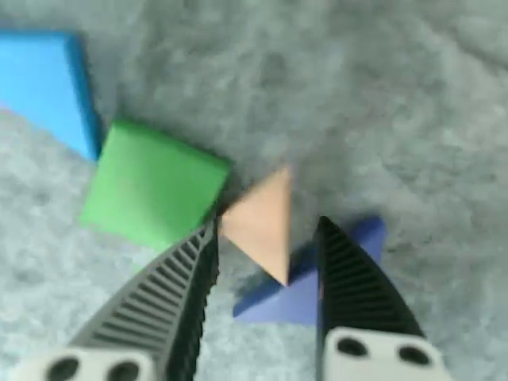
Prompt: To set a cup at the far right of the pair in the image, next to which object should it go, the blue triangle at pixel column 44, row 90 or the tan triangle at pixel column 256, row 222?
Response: The tan triangle.

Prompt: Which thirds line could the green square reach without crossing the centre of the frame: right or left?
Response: Left.

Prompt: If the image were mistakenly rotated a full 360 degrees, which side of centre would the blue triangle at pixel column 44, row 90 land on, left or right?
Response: Left.

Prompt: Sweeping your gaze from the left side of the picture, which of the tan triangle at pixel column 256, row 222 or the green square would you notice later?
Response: The tan triangle.

